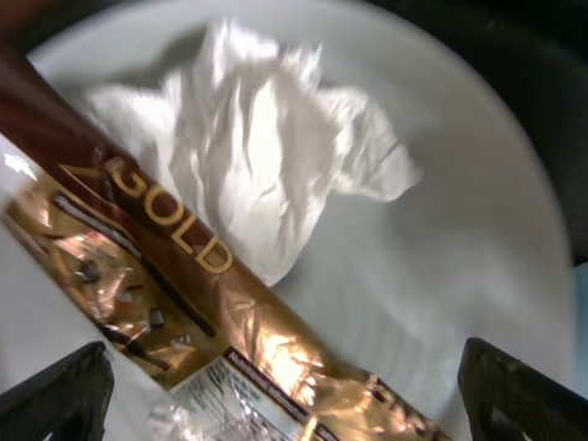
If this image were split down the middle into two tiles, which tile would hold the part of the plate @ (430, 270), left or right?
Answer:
right
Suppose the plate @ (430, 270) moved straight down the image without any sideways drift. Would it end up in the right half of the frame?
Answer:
yes
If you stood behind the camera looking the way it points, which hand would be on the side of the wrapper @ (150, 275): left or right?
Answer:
left
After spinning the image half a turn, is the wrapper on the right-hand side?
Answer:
yes
